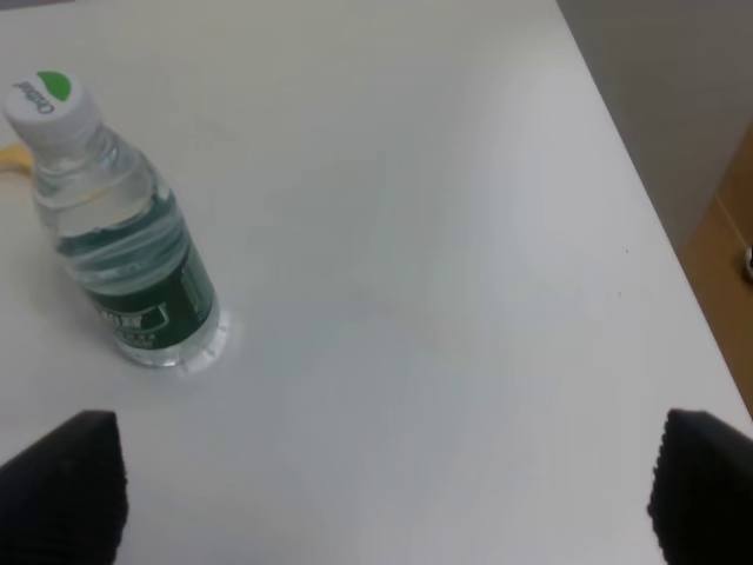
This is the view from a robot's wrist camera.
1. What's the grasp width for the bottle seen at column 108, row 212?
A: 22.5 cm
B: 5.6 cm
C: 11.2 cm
B
